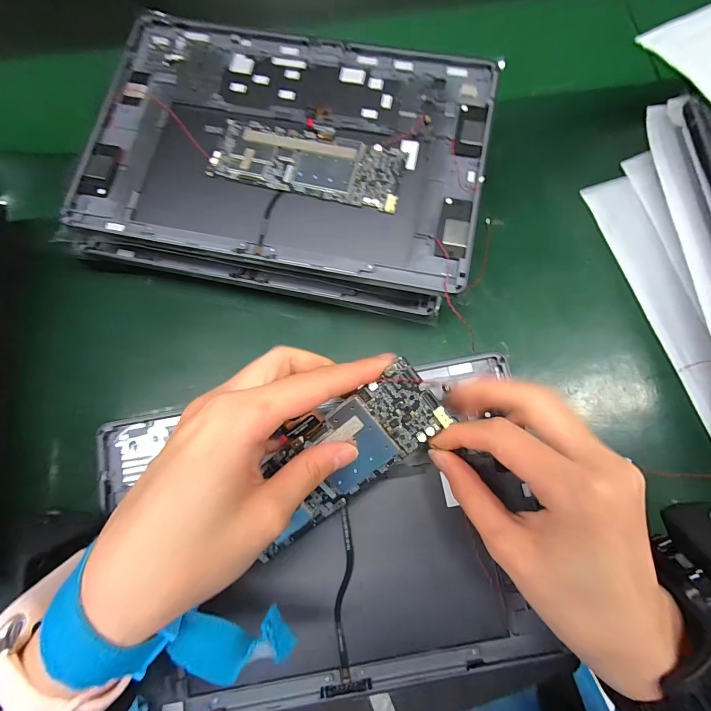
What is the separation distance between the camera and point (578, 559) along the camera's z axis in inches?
5.22

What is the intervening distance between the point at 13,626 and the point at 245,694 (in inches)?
4.91

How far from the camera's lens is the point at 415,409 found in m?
0.18

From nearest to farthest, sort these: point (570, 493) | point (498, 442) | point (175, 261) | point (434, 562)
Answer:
point (570, 493), point (498, 442), point (434, 562), point (175, 261)

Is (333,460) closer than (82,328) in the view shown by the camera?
Yes

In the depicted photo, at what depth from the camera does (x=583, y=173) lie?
281mm

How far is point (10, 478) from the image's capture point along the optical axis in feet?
0.79

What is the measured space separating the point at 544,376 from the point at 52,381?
358 millimetres

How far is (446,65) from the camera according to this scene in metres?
0.25

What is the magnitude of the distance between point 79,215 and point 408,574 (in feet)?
1.02

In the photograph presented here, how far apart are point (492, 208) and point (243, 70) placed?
0.670 feet

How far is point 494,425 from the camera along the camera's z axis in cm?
16.2

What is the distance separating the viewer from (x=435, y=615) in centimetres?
21.2

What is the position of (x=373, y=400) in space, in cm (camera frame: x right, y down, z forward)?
(0.9, 2.2, 17.4)

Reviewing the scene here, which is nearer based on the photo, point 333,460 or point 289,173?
point 333,460

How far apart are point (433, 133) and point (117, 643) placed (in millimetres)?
294

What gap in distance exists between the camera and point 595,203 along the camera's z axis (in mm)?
279

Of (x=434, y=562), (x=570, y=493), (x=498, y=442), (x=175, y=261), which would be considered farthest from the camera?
(x=175, y=261)

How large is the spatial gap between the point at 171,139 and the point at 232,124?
43mm

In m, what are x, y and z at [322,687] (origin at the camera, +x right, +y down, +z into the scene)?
(-0.017, 0.178, 0.188)

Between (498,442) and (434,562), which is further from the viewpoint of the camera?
(434,562)

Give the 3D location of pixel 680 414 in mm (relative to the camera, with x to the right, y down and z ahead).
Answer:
(217, 40, 235)

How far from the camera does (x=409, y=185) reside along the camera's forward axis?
0.756 feet
